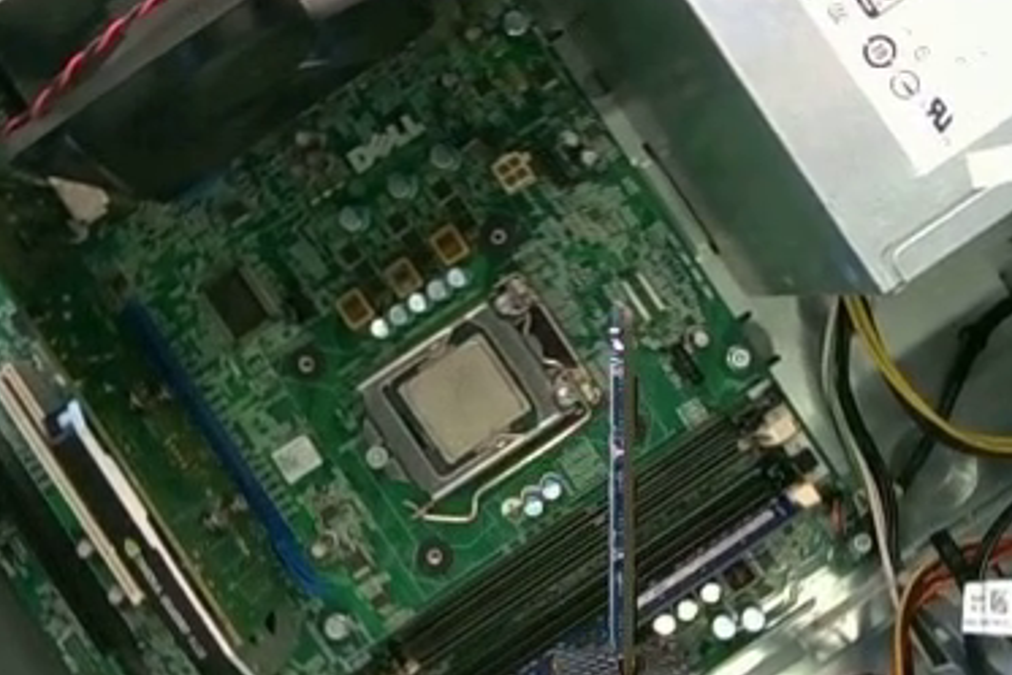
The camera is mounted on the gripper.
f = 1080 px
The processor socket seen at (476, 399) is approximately 0.048 m in width.
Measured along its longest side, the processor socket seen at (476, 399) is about 0.067 m.
